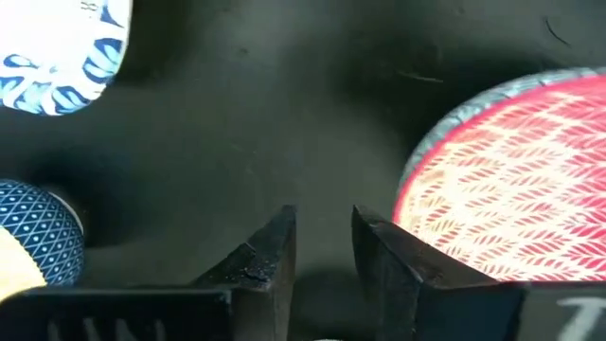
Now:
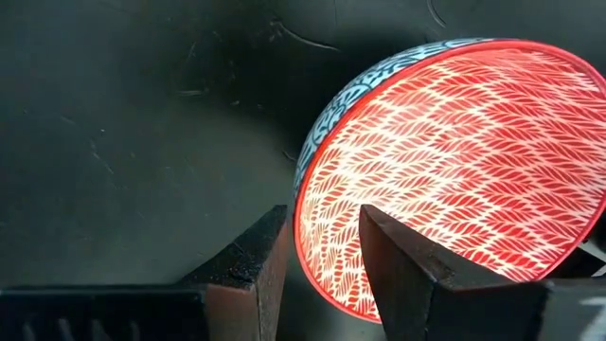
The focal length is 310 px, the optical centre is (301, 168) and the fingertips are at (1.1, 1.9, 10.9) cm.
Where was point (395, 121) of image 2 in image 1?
[506, 145]
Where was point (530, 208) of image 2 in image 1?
out of view
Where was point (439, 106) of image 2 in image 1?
[561, 130]
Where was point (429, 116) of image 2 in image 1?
[549, 139]
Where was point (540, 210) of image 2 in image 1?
out of view
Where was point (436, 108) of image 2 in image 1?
[558, 132]
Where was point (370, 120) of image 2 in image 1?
[479, 144]
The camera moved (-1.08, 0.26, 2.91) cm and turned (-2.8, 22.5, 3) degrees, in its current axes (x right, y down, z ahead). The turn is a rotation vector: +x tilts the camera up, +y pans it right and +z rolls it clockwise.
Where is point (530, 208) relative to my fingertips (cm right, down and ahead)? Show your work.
Match in image 1: out of view, so can't triangulate
Estimated depth ~ 13.8 cm
Right of the camera ~ 10.4 cm
Down from the camera ~ 1.8 cm
From the fingertips = (right, down, depth) - fingertips = (10.4, 1.8, 13.8) - (1.1, 1.9, 10.9) = (9.3, -0.1, 2.9) cm
Between the fingers? no
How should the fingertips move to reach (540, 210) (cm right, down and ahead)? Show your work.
Match in image 1: out of view, so can't triangulate
Estimated depth ~ 13.7 cm
Right of the camera = (x - centre x) * depth / focal length = (540 - 301) * 13.7 / 310 = 10.6 cm
Down from the camera = (y - centre y) * depth / focal length = (210 - 168) * 13.7 / 310 = 1.9 cm
From the fingertips = (right, down, depth) - fingertips = (10.6, 1.9, 13.7) - (1.1, 1.9, 10.9) = (9.5, 0.0, 2.8) cm
Between the fingers? no
